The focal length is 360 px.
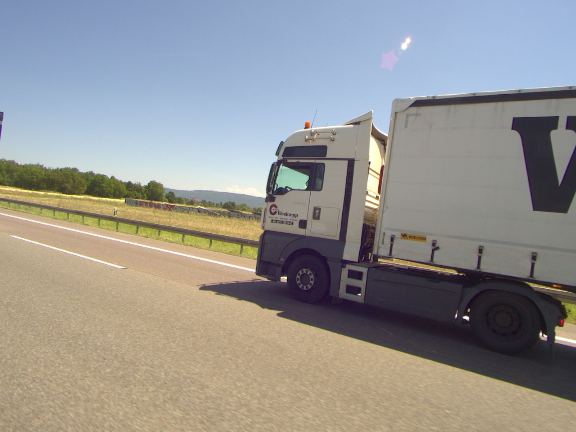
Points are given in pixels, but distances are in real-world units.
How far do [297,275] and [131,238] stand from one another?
1282cm

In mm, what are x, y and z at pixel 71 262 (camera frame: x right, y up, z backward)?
(-5213, -1075, -8679)

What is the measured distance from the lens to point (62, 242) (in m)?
12.2

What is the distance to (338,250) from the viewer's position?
703 centimetres

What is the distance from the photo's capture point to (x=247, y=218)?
248 ft

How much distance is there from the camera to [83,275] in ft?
24.1

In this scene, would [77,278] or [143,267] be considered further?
[143,267]

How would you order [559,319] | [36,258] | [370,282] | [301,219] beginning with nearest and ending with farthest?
[559,319]
[370,282]
[301,219]
[36,258]

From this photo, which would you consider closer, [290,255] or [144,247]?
[290,255]

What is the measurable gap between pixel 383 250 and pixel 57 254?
834 cm

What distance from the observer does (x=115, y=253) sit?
11200 millimetres

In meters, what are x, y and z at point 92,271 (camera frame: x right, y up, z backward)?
(-4.24, -1.16, -7.80)

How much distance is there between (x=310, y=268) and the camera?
7.28m

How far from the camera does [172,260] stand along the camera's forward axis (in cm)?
1139

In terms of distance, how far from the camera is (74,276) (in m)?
7.09

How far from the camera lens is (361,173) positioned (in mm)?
6981

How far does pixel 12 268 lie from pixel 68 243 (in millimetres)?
5594

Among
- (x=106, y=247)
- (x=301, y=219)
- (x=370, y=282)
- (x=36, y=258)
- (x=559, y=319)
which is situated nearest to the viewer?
(x=559, y=319)

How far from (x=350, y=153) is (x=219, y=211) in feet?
245

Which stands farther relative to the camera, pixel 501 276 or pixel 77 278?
pixel 77 278

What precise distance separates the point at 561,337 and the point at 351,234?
3.63 m

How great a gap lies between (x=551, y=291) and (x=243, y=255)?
1166 centimetres

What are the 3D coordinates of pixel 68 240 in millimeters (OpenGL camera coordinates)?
(-7992, -858, -13127)
